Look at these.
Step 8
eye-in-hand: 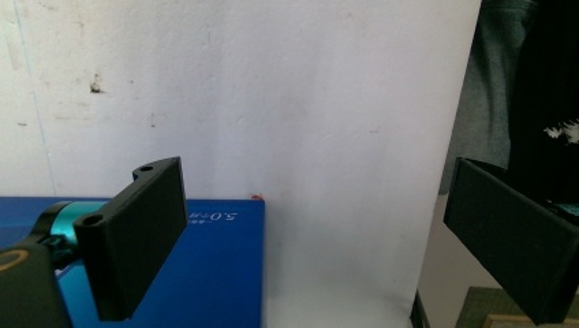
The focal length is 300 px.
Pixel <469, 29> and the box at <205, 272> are 22.8 cm apart.
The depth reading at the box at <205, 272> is 15.2 cm.
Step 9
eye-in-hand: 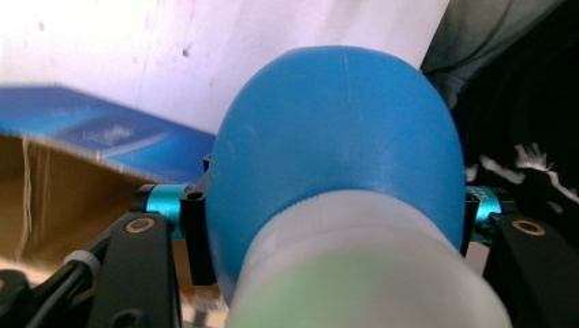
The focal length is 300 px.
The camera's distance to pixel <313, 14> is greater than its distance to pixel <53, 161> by 10.3 cm.
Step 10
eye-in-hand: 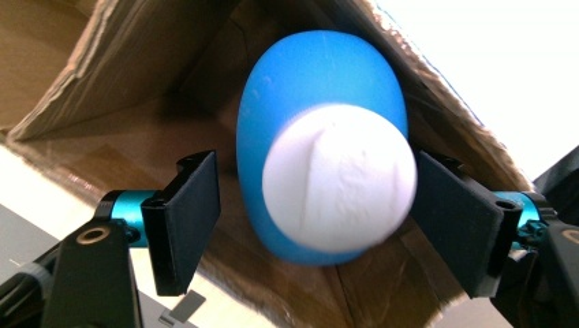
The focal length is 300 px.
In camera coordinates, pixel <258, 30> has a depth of 22.3 cm.
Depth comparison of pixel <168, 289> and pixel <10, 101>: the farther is pixel <10, 101>.
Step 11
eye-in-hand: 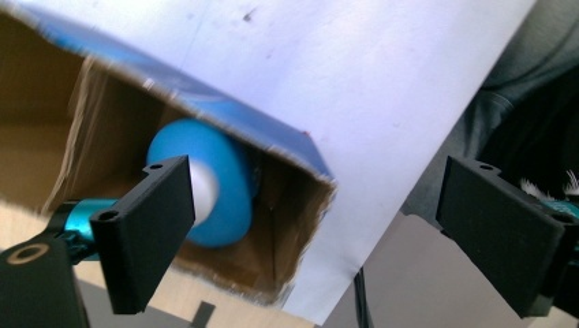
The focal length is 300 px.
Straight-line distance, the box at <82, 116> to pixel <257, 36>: 19.2 cm.
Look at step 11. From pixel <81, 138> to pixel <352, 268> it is 33.1 cm.
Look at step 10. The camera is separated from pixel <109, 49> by 8.7 cm.
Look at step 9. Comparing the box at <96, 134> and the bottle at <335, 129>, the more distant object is the box.
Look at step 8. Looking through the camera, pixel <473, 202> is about 8.8 cm away.
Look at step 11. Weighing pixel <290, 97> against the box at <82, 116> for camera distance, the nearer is the box at <82, 116>.
